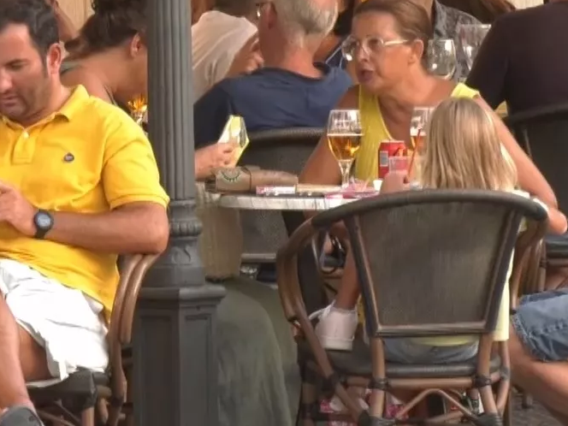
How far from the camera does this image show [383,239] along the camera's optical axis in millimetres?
13315

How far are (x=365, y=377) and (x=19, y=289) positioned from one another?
0.96m

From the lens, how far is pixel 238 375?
1398cm

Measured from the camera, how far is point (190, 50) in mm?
13708

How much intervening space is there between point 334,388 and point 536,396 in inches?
42.1

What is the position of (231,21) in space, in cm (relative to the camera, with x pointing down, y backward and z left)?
(-62, -1923, 17)

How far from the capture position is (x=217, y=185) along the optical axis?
575 inches

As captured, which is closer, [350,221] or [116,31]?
[350,221]

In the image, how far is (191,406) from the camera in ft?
44.9

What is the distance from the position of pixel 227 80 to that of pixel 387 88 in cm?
192

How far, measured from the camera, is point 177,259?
13792 millimetres

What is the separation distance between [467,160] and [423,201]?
1.57ft

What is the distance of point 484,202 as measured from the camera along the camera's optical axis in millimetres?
13173

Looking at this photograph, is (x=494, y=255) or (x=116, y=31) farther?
(x=116, y=31)

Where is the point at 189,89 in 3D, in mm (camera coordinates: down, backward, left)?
(-289, -13811, 221)

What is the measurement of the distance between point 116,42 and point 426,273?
8.87 ft

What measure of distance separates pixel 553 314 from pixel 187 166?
0.99m

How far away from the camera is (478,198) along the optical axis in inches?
517

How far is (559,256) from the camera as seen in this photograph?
17.0 metres

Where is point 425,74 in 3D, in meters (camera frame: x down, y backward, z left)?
(-0.35, -15.01, -0.36)
